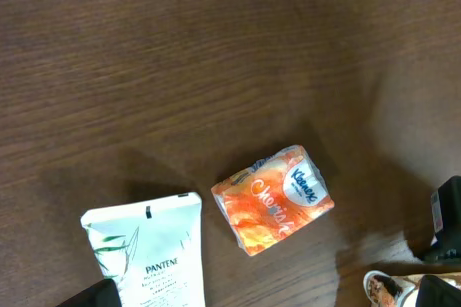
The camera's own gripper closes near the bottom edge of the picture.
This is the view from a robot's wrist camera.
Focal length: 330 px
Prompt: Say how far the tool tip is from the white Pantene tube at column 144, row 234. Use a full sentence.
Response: The straight-line distance between the gripper tips and the white Pantene tube is 12.8 cm.

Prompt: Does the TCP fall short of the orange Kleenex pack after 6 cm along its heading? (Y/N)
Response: Y.

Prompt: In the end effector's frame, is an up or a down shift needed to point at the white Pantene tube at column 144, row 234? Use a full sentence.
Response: For pointing at the white Pantene tube at column 144, row 234, the required vertical shift in the tool frame is down.

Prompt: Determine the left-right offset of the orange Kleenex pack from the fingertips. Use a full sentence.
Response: The side offset from the fingertips to the orange Kleenex pack works out to 0.2 cm to the right.

